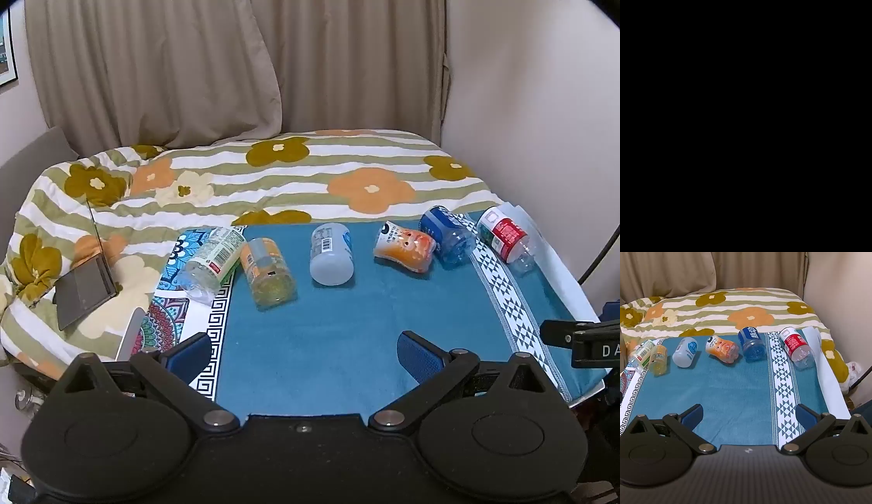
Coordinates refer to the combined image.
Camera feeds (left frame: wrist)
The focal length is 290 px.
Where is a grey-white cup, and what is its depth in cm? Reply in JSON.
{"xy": [331, 254], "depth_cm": 37.5}
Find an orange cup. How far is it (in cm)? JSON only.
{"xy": [405, 248], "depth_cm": 39.0}
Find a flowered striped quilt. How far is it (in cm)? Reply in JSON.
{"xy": [271, 174], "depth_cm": 101.1}
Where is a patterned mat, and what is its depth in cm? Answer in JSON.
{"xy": [186, 318], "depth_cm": 38.2}
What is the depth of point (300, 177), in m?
0.99
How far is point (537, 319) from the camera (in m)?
0.33
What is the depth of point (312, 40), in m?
1.07
